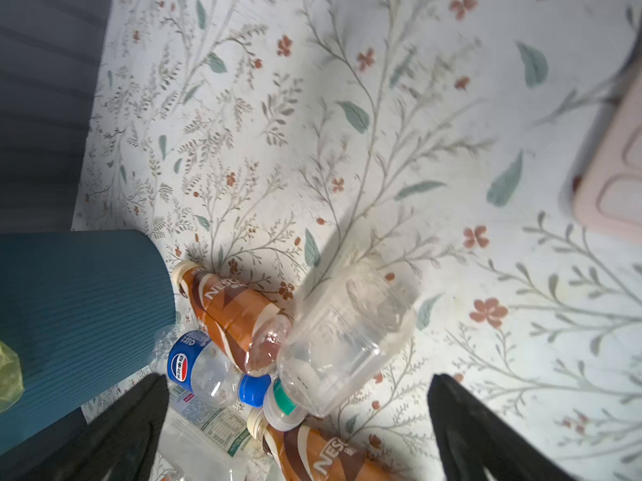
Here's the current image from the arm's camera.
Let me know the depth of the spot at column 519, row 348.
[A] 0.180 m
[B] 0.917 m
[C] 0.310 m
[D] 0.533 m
[A] 0.180 m

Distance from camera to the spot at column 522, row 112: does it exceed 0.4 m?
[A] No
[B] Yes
[A] No

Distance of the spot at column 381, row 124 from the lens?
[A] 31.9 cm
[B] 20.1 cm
[B] 20.1 cm

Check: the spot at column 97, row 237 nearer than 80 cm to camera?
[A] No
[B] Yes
[B] Yes

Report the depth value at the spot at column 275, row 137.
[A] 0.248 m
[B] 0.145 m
[A] 0.248 m

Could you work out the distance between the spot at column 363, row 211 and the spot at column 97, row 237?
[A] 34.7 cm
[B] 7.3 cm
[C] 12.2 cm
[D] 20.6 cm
[A] 34.7 cm

